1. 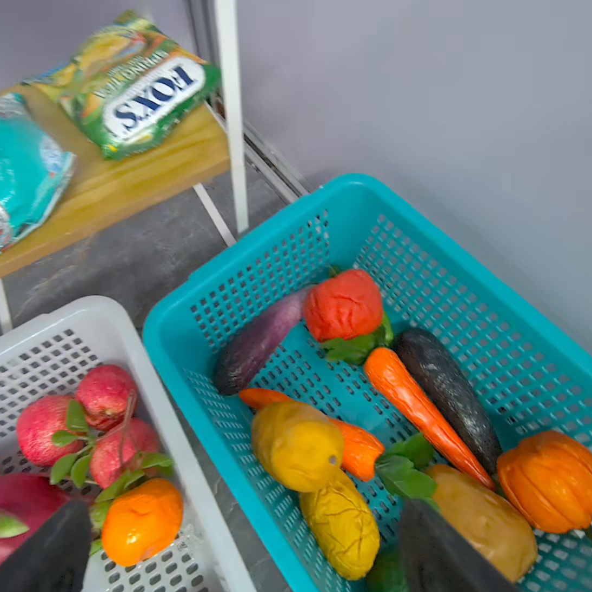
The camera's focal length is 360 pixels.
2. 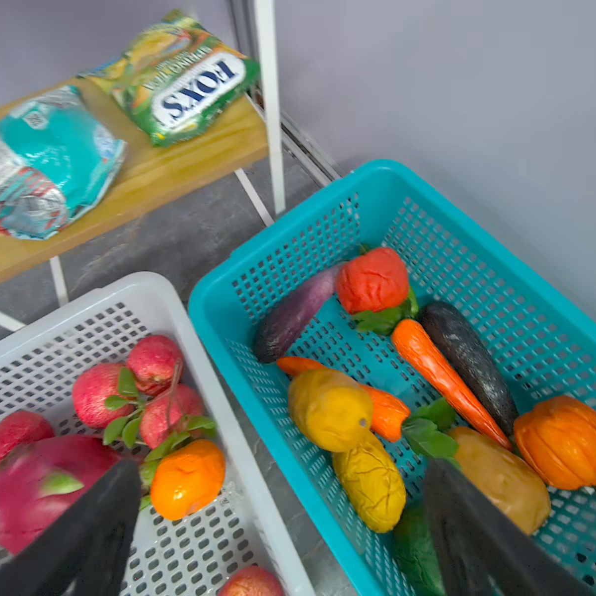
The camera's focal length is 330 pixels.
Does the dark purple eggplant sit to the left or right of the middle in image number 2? right
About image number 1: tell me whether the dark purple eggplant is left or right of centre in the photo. right
